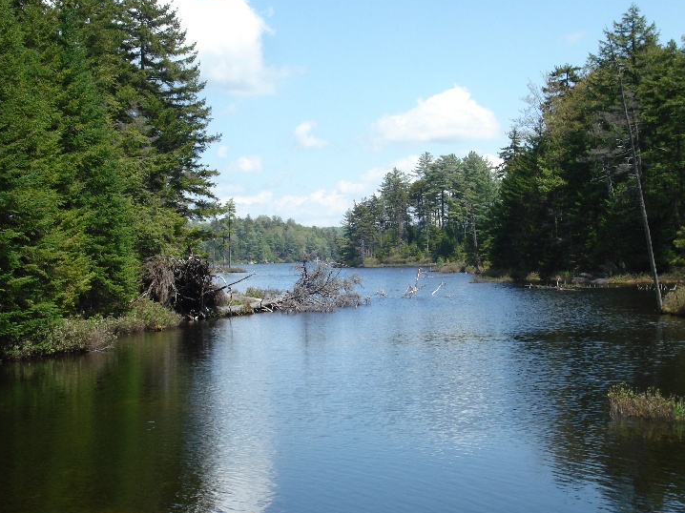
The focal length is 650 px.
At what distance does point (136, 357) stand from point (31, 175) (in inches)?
362

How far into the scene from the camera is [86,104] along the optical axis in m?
34.0

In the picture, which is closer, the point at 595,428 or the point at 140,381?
the point at 595,428

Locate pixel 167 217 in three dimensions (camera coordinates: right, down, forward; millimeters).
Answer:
(-11719, -2581, 43556)

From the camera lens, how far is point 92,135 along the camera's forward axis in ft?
110

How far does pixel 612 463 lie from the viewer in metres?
13.3

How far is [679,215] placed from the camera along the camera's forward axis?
5399 cm

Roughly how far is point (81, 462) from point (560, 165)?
6606cm

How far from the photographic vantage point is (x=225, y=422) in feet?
57.8

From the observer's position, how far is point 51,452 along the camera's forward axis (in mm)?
14959

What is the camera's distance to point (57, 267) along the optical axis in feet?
89.5

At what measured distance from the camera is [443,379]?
2294 centimetres

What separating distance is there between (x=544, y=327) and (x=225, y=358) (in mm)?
17782

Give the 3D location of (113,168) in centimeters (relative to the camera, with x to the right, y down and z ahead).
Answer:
(-1285, -494, 3654)

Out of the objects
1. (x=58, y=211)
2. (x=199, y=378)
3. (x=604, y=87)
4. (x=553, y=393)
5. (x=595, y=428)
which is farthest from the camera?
(x=604, y=87)

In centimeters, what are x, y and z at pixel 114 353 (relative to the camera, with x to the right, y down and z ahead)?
(-1062, 451, 3021)

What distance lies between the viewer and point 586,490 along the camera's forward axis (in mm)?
12005

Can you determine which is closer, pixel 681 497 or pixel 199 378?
pixel 681 497

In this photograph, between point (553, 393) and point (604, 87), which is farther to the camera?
point (604, 87)

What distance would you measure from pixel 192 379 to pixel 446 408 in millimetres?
9937

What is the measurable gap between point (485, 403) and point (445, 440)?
3.96 metres

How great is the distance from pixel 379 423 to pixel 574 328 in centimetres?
2053

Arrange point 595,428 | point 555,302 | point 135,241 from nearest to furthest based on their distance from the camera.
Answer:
point 595,428, point 135,241, point 555,302
